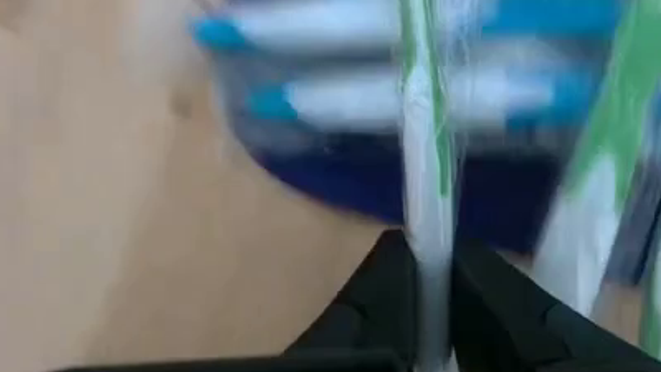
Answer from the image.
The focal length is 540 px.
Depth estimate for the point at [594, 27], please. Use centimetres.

About 11.5 cm from the camera.

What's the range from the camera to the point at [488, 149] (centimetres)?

12.4 cm or so.

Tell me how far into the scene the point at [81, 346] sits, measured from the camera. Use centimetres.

12.7 cm from the camera.

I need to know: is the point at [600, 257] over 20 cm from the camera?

Nope.

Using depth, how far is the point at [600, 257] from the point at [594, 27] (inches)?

That's roughly 2.0 in.

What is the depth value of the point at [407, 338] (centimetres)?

Roughly 6.5 cm from the viewpoint.

